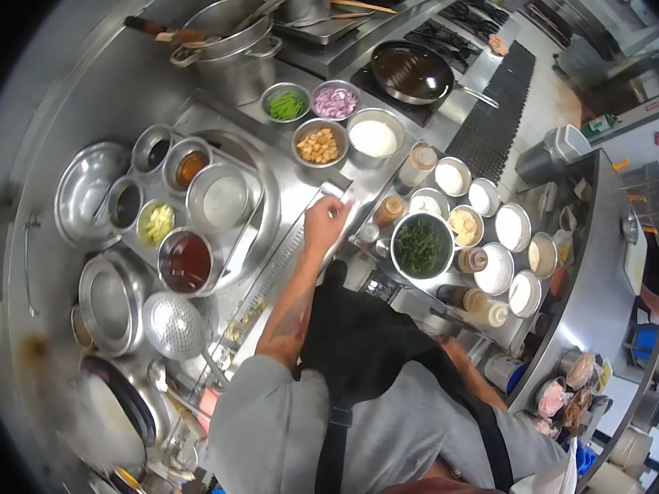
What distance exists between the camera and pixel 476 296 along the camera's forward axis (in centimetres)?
52.6

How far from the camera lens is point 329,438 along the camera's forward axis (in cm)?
17.6

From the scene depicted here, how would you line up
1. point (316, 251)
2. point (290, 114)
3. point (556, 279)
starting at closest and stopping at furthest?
point (316, 251) < point (290, 114) < point (556, 279)

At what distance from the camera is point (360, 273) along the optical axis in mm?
1428

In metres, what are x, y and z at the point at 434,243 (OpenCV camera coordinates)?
(0.274, -0.010, 0.621)

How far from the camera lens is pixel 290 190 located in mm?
756

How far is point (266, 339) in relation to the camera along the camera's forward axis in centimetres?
44.4

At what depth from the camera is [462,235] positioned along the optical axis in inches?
27.23

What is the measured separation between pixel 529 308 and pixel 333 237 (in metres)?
0.704

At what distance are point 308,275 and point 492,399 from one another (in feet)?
1.585

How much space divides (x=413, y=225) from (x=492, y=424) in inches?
19.33

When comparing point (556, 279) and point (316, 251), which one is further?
point (556, 279)

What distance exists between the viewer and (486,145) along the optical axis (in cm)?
148.1

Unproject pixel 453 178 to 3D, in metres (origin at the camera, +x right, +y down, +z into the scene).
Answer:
(0.380, -0.215, 0.692)

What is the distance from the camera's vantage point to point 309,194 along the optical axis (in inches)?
29.95

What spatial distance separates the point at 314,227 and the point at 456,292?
426mm

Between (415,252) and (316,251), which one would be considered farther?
(415,252)

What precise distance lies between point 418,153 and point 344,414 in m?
0.533

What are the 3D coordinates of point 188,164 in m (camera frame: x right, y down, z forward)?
(-0.393, -0.228, 0.594)

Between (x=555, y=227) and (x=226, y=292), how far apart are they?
5.058 ft

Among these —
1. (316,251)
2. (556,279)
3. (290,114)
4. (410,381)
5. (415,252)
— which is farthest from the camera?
(556,279)

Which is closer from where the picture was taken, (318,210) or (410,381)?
(410,381)

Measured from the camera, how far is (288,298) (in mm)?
469
